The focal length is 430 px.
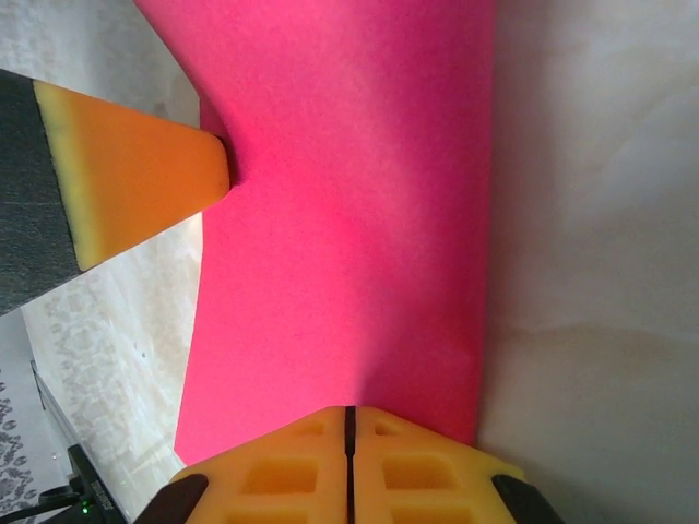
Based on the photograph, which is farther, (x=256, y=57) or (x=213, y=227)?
(x=213, y=227)

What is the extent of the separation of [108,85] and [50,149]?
3.96 inches

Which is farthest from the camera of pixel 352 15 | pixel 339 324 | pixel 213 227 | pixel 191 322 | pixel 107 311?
pixel 107 311

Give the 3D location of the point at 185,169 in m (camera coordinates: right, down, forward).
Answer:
(-0.037, -0.022, 0.096)

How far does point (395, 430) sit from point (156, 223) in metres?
0.07

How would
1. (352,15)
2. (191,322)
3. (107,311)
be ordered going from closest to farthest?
(352,15) → (191,322) → (107,311)

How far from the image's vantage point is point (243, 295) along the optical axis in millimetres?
115

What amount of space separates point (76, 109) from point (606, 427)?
0.10m

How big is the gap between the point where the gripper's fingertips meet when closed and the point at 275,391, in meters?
0.03

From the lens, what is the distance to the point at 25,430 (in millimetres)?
601

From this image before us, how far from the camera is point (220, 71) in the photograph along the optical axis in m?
0.10

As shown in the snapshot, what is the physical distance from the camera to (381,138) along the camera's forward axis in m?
0.07

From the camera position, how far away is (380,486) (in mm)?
61

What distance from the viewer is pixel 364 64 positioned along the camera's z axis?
0.227 ft

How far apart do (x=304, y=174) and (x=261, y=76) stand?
22mm

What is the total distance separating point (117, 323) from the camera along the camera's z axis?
225mm

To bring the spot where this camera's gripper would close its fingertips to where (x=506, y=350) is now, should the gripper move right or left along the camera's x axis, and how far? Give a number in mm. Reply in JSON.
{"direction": "right", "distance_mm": 24}

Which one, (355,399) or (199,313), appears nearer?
(355,399)

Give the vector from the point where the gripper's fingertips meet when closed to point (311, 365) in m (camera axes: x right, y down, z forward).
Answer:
(-0.009, -0.012, 0.007)

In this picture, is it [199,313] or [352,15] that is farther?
[199,313]

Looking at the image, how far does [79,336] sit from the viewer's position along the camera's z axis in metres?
0.31

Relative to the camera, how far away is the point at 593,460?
0.06 metres

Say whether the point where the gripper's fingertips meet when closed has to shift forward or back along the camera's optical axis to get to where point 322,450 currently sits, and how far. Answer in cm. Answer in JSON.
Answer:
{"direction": "back", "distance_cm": 2.3}

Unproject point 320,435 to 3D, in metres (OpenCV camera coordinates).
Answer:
(-0.005, 0.030, 0.077)

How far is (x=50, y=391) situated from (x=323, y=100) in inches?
22.59

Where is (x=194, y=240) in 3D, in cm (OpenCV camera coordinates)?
(-4.9, -0.8, 13.5)

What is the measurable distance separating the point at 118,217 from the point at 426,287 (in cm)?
6.3
